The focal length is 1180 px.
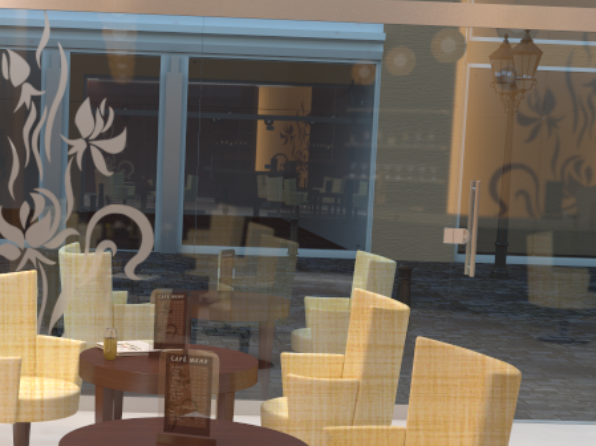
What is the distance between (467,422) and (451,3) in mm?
3830

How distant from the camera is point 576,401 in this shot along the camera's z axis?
7829 millimetres

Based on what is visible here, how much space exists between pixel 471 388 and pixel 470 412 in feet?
0.28

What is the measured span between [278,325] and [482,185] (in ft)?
5.13

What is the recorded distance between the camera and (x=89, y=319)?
7339mm

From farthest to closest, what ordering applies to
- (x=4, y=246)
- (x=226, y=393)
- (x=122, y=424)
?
(x=4, y=246) > (x=226, y=393) > (x=122, y=424)

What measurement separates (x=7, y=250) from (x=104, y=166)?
0.80 meters

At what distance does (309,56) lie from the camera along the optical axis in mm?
7433

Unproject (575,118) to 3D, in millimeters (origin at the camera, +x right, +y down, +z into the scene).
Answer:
(1727, -646, 7696)

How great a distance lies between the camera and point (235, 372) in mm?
5387

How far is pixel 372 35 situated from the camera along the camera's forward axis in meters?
7.48

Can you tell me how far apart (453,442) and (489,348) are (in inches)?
135

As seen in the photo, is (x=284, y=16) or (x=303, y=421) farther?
(x=284, y=16)

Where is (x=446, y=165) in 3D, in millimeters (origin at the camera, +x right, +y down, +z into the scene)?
(925, -358, 7600)

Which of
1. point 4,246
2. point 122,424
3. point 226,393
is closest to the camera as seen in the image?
point 122,424

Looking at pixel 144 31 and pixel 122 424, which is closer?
pixel 122 424

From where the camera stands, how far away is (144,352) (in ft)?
18.7

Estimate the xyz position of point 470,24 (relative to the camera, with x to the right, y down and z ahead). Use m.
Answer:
(1.05, -1.22, 7.55)

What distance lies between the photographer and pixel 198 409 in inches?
156

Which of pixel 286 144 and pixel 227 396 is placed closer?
pixel 227 396

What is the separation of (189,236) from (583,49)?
2.72 metres

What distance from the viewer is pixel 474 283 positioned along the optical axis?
302 inches

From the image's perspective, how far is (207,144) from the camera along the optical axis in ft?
24.2
